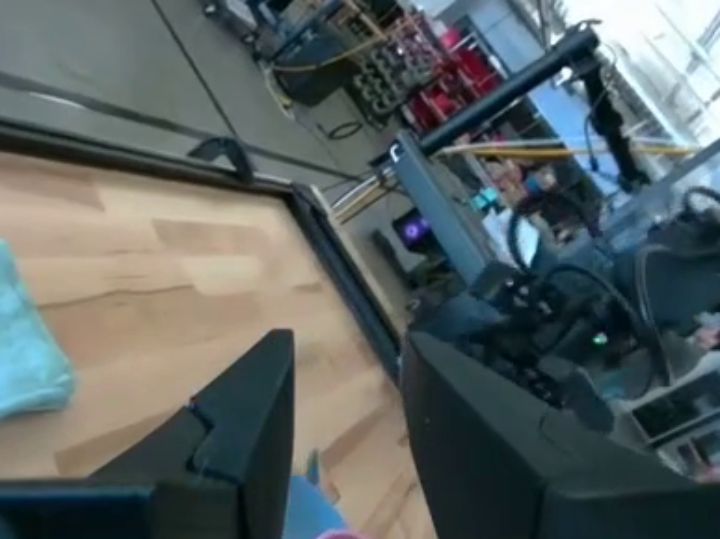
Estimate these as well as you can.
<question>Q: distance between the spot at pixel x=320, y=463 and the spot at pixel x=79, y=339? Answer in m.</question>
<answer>approximately 0.28 metres</answer>
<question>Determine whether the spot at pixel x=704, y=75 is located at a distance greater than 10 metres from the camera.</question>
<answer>no</answer>
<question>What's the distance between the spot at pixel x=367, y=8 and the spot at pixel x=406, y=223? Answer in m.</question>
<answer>approximately 1.80 metres</answer>
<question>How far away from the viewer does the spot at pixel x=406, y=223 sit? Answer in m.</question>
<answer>approximately 3.72 metres</answer>
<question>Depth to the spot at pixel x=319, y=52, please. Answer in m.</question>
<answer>approximately 4.21 metres</answer>
